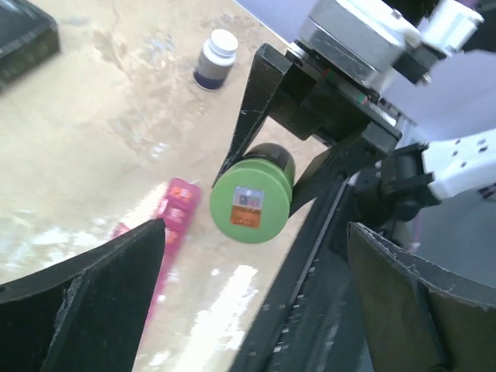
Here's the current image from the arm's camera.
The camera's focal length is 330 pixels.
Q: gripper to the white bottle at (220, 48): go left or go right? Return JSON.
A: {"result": "left"}
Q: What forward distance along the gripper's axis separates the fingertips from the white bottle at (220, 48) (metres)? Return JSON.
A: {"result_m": 0.353}
